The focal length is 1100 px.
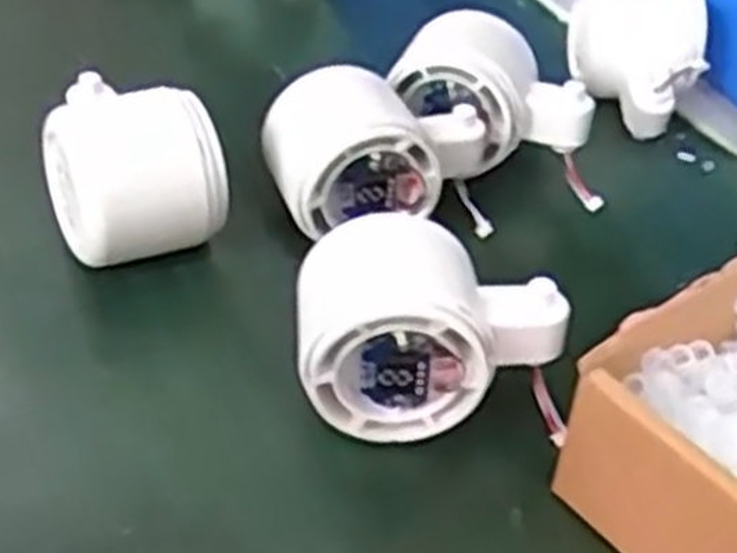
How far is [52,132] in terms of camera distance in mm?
386

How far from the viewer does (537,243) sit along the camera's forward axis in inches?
19.78

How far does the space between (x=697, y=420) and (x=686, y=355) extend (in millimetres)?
29

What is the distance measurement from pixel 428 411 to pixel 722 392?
9.1 centimetres

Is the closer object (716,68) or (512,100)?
(512,100)

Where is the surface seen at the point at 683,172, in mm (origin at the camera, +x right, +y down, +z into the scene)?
(145, -47, 506)

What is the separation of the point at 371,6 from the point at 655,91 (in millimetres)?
197

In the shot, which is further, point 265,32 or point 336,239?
point 265,32

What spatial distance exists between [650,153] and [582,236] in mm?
52

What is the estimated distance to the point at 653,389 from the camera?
33.3cm

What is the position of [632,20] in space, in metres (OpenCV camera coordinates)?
(0.120, -0.117, 0.503)

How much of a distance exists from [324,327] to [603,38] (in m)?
0.26

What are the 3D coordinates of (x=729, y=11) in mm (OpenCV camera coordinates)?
(172, -126, 527)

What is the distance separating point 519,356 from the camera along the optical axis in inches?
13.79

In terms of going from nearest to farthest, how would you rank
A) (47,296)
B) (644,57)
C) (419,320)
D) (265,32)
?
(419,320) → (47,296) → (644,57) → (265,32)

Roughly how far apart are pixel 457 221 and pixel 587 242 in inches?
3.40

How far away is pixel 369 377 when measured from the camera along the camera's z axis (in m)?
0.34

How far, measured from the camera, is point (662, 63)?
48.8 cm

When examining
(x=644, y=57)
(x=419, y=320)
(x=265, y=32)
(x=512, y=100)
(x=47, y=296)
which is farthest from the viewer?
(x=265, y=32)

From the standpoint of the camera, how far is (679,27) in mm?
488

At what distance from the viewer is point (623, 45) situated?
507mm

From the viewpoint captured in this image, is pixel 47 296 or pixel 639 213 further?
pixel 639 213

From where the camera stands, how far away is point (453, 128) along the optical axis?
433 mm
